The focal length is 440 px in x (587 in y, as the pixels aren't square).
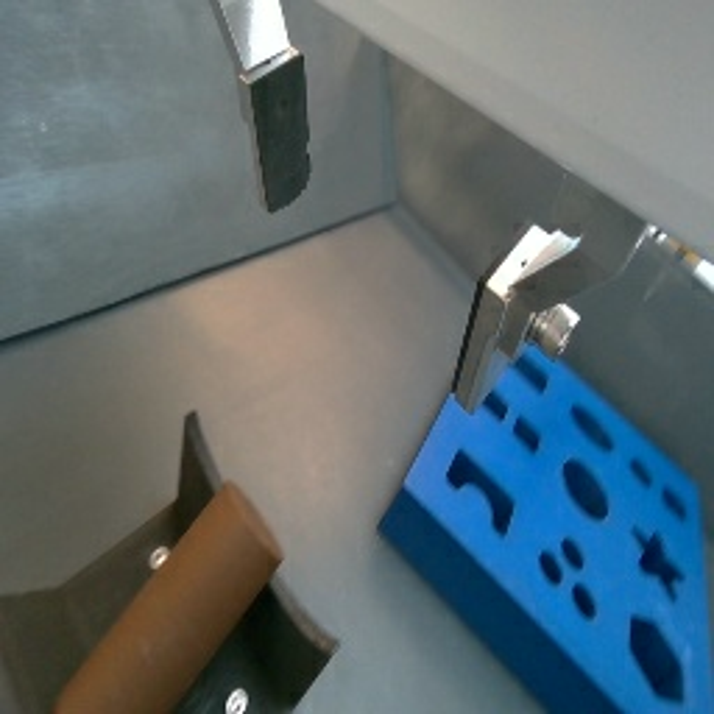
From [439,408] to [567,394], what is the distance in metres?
0.126

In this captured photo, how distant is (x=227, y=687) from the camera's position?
0.237 m

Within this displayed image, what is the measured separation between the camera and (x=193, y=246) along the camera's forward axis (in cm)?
39.6

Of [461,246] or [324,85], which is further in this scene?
[461,246]

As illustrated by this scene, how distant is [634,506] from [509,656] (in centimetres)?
16.2

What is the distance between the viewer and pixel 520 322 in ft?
0.354

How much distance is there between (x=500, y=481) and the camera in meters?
0.330

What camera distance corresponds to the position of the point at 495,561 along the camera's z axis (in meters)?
0.289

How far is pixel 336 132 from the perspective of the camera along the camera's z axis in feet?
1.717

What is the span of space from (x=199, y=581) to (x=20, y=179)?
0.863 ft

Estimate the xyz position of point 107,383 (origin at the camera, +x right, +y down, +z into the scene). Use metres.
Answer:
(-0.175, 0.015, 0.314)

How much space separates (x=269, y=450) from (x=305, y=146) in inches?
8.36

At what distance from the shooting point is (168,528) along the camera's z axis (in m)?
0.270

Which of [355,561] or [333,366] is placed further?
[333,366]

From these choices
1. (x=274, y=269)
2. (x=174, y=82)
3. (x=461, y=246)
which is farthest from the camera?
(x=461, y=246)

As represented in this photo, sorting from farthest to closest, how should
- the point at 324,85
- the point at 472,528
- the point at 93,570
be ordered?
1. the point at 324,85
2. the point at 472,528
3. the point at 93,570

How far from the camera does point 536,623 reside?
0.278 meters

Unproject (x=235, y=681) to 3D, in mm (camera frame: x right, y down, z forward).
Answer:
(-63, 136, 240)

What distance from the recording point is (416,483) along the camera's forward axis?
11.85 inches

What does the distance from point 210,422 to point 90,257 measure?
0.444 ft

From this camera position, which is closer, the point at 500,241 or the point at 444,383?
the point at 444,383

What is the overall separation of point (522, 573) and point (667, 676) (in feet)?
0.399

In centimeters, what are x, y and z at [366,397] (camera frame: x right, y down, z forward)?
(1.6, 2.8, 39.8)
